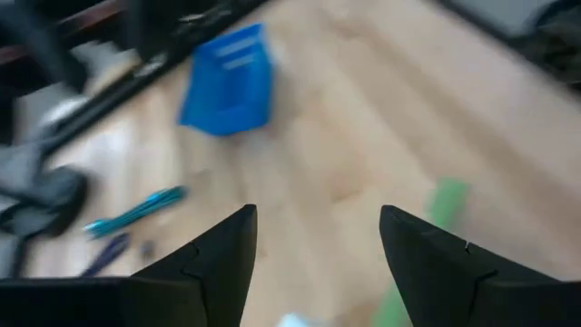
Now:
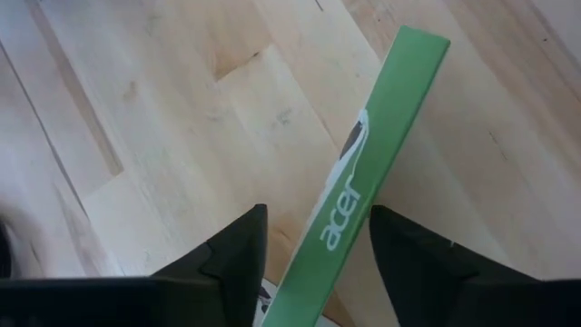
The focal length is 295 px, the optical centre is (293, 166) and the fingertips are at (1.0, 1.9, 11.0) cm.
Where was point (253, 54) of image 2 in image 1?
[359, 191]
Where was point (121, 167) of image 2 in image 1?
[265, 254]
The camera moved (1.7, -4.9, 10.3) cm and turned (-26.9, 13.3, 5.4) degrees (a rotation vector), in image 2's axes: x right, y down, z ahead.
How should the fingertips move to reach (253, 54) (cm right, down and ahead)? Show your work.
Match in image 1: (359, 191)
Lens distortion: small
Corrected for the turn = (359, 191) rotated by (26.9, -13.3, -5.4) degrees = (286, 44)
Parallax in x = 286 - 253 = 33 px
Pixels from centre = 286 - 293 = -7 px
Depth = (focal length * move right - pixels from centre * move ahead) / parallax = (295 * 1.7 - (-7) * 10.3) / 33 = (501.5 - (-72.1)) / 33 = 573.6 / 33 = 17.4 cm
Right of the camera = (x - centre x) * depth / focal length = (253 - 293) * 17.4 / 295 = -2.4 cm
Down from the camera = (y - centre y) * depth / focal length = (54 - 166) * 17.4 / 295 = -6.6 cm
Offset = (right, down, depth) - fingertips = (-2.4, -6.6, 17.4) - (1.0, 1.9, 11.0) = (-3.4, -8.5, 6.4) cm
Between the fingers? no
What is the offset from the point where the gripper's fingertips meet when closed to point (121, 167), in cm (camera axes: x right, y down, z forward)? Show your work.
Match in image 1: (265, 254)
Lens distortion: small
Corrected for the turn = (265, 254) rotated by (26.9, -13.3, -5.4) degrees = (196, 118)
Parallax in x = 196 - 121 = 75 px
Pixels from centre = 196 - 293 = -97 px
Depth = (focal length * move right - pixels from centre * move ahead) / parallax = (295 * 1.7 - (-97) * 10.3) / 75 = (501.5 - (-999.1)) / 75 = 1500.6 / 75 = 20.0 cm
Right of the camera = (x - centre x) * depth / focal length = (121 - 293) * 20.0 / 295 = -11.7 cm
Down from the camera = (y - centre y) * depth / focal length = (167 - 166) * 20.0 / 295 = 0.1 cm
Offset = (right, down, depth) - fingertips = (-11.7, 0.1, 20.0) - (1.0, 1.9, 11.0) = (-12.7, -1.8, 9.0) cm
Between the fingers? no
